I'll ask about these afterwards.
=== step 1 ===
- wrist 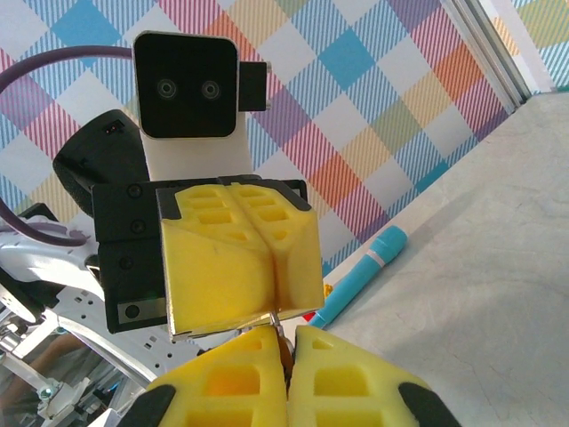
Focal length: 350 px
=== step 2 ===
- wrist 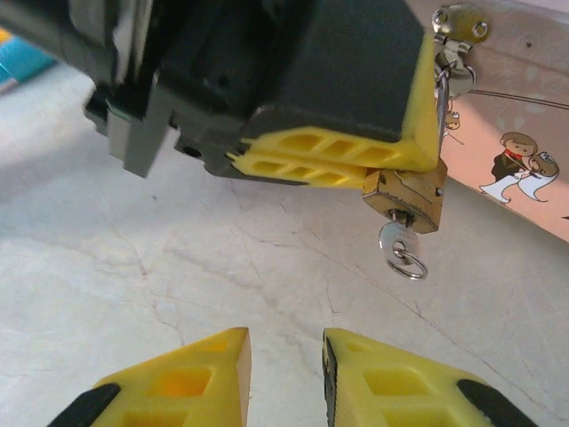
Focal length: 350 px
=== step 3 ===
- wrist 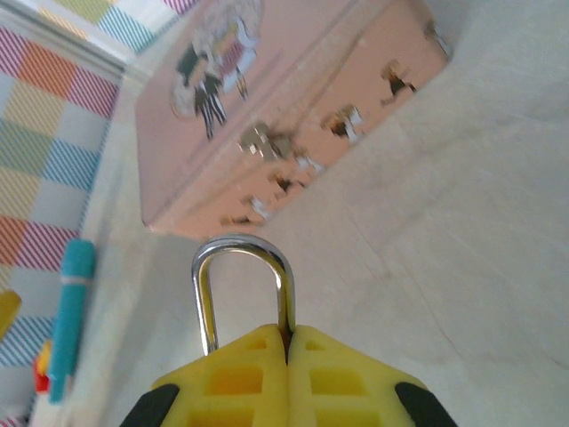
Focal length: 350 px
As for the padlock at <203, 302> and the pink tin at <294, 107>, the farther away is the pink tin.
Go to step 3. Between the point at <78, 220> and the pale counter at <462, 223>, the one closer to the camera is the pale counter at <462, 223>.
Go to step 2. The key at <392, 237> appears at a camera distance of 111 mm.
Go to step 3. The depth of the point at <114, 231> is 541 mm.
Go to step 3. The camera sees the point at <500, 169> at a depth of 187 mm.
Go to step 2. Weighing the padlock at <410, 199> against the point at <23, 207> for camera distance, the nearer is the padlock at <410, 199>.
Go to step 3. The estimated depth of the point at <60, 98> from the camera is 719 mm.
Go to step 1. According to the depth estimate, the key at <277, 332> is 86 mm from the camera.
